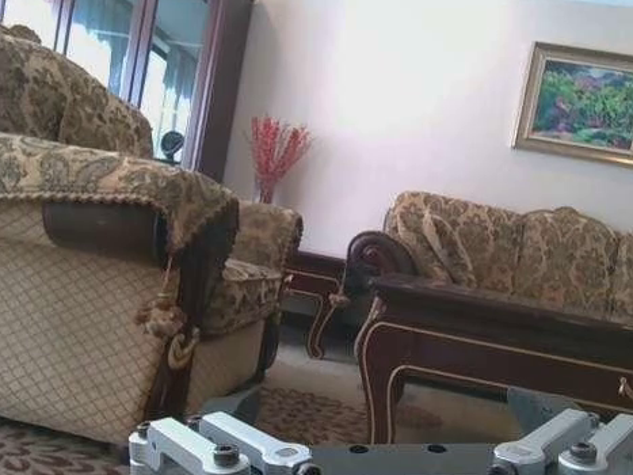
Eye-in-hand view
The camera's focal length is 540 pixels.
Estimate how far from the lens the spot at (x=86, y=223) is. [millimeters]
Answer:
Somewhere near 1066 millimeters.
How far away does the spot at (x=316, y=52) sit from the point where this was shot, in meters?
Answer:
Approximately 3.514 meters.
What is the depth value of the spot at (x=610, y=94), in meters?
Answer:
Looks like 3.140 meters.
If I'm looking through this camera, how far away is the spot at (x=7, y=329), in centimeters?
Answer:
Estimated at 123.0 centimeters.
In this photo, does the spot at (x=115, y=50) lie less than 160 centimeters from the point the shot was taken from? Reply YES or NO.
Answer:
NO
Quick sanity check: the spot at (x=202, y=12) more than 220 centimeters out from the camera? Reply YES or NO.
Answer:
YES
